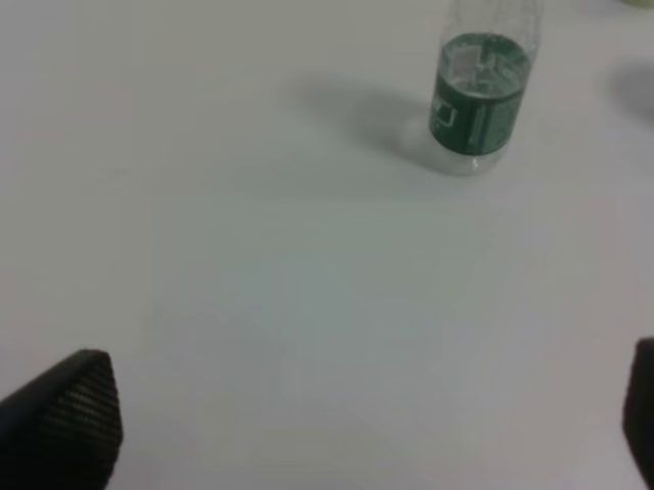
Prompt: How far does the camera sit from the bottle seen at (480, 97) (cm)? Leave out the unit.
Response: 36.4

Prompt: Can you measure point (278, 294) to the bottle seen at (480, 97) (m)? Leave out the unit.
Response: 0.165

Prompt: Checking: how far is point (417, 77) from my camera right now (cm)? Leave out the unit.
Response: 47.5

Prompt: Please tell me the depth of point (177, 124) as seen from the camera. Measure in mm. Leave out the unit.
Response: 444

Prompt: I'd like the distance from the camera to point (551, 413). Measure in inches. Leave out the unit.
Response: 12.7

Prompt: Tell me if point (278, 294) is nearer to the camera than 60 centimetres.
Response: yep

